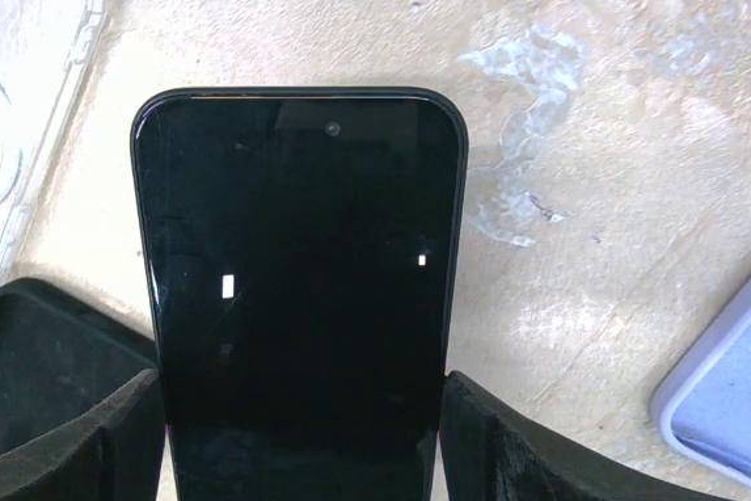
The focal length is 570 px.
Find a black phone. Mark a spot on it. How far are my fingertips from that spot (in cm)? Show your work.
Where the fingertips would meet: at (304, 382), depth ≈ 15.0 cm
Black phone: at (298, 182), depth ≈ 12.2 cm
Forward = object depth - fingertip depth = 12.2 - 15.0 = -2.8 cm
Right of the fingertips ≈ -0.1 cm
Down from the fingertips ≈ -4.5 cm
Straight-line distance = √(forward² + right² + down²) = √((-2.8)² + (-0.1)² + (-4.5)²) = 5.3 cm
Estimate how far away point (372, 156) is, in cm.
12.0
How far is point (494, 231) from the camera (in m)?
0.173
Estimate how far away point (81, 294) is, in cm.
20.8
